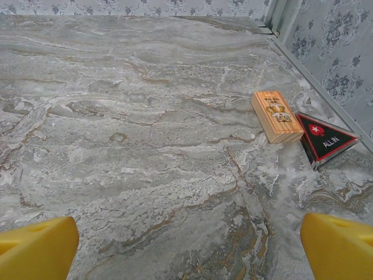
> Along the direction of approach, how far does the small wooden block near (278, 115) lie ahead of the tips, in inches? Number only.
5.4
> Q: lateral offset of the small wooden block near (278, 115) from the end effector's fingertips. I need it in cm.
right 8.7
